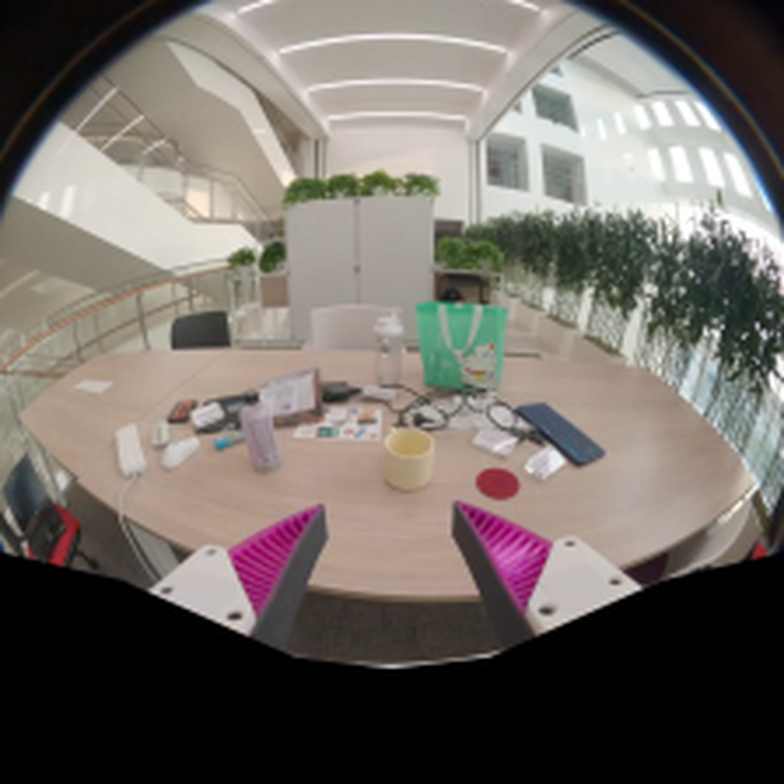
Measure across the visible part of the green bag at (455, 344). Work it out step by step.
True size: about 24.2 cm
Edges: (421, 344), (502, 344)
Size in pixels = 502 - 421 = 81 px
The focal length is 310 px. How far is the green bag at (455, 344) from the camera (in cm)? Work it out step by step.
Depth = focal length * true size / size in pixels = 310 * 24.2 / 81 = 92.6 cm
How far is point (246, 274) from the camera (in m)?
3.033
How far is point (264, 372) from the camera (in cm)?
107.2
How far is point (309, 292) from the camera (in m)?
3.101
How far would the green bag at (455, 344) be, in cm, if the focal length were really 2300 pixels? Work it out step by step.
Depth = focal length * true size / size in pixels = 2300 * 24.2 / 81 = 687.2 cm
